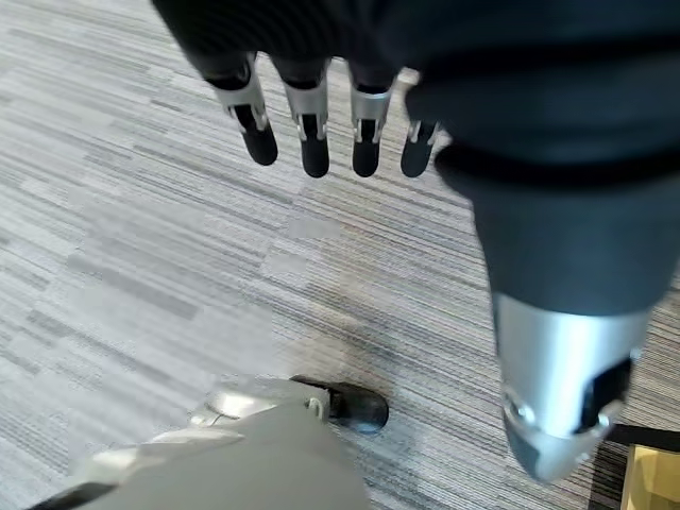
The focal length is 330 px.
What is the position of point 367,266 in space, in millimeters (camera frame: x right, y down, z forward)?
(40, -15, 618)

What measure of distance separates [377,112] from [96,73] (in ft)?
3.217

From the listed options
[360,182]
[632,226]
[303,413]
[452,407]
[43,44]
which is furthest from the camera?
[43,44]

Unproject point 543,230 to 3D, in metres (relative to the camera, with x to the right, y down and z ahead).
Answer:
(0.042, -0.010, 0.071)

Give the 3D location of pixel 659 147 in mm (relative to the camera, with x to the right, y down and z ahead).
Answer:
(55, -22, 58)

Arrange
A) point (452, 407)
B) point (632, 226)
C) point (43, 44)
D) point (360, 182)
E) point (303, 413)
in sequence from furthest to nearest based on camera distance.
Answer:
1. point (43, 44)
2. point (360, 182)
3. point (452, 407)
4. point (303, 413)
5. point (632, 226)

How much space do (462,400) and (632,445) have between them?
0.805 ft

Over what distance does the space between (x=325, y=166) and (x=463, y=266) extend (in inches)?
19.03

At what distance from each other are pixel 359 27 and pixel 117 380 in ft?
2.373

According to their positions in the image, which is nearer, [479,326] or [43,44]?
[479,326]

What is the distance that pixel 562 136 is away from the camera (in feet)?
0.199

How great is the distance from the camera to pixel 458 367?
0.555m

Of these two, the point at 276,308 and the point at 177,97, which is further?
the point at 177,97

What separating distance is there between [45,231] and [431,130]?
854mm

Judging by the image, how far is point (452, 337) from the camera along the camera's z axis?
0.570 metres

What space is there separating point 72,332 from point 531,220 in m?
0.799

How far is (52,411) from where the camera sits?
59.8 cm

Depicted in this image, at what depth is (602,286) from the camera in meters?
0.074

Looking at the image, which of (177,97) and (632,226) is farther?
(177,97)

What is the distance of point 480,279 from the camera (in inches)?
23.54

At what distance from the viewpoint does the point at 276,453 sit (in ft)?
0.648

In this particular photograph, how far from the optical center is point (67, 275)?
0.656 meters

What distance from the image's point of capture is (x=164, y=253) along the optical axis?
25.64 inches
